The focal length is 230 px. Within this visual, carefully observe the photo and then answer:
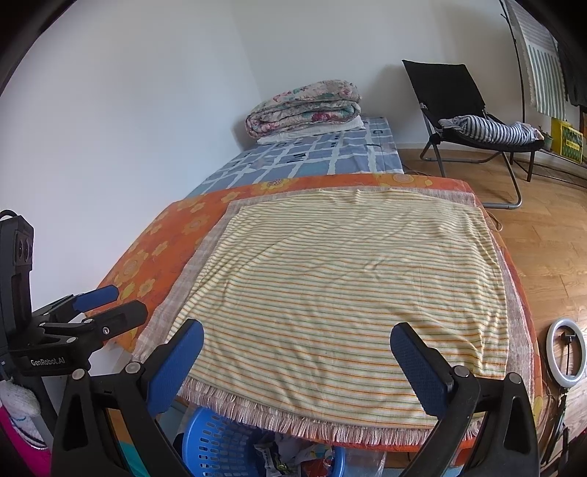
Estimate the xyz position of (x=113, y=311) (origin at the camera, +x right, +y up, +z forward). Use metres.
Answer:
(-0.123, -0.038, 0.113)

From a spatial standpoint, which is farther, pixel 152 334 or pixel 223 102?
pixel 223 102

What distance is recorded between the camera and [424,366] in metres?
0.071

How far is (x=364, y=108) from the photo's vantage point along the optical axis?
145.2 centimetres

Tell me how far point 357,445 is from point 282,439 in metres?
0.314

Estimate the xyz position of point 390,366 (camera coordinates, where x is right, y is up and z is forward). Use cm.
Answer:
(11.3, -13.2, 22.8)

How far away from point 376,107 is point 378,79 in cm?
25.0

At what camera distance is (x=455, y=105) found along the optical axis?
3.052 feet

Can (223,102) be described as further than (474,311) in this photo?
Yes

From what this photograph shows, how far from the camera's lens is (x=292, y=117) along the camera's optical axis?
1205 mm

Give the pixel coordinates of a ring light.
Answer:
(565, 352)

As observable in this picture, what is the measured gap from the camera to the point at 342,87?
3.207 feet

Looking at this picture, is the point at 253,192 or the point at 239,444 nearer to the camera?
the point at 239,444

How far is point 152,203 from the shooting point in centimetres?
86.7

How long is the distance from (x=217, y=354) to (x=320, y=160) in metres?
0.789

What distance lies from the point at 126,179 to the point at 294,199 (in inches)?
29.59

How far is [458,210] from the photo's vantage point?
391mm

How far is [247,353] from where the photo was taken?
11.38 inches
